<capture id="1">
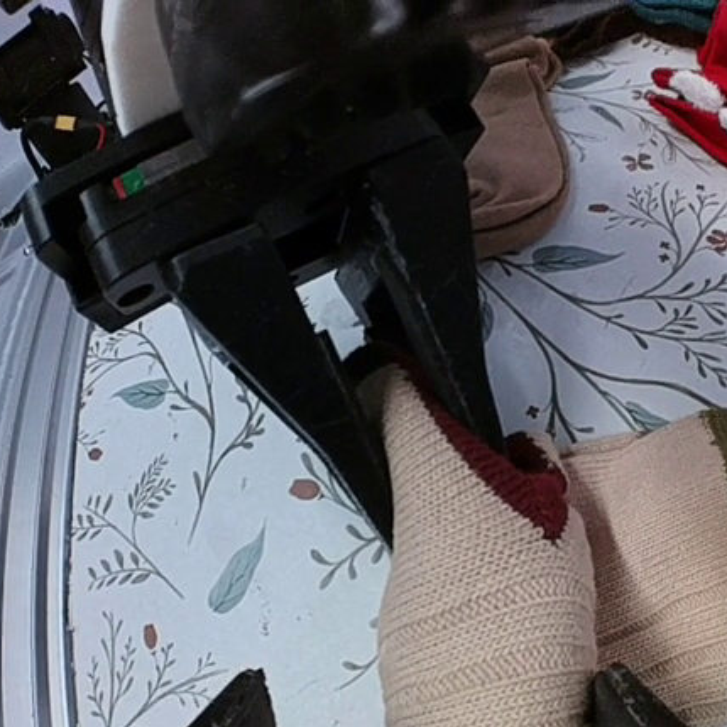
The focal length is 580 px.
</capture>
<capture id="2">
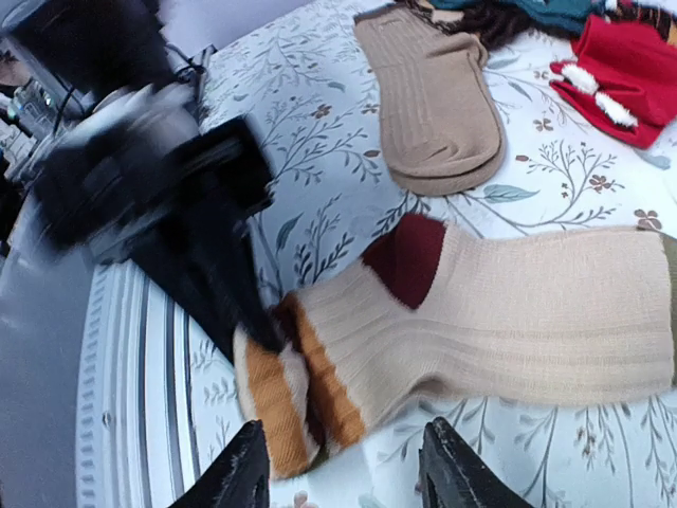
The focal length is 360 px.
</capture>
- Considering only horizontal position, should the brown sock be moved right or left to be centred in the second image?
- left
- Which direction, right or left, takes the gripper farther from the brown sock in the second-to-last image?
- left
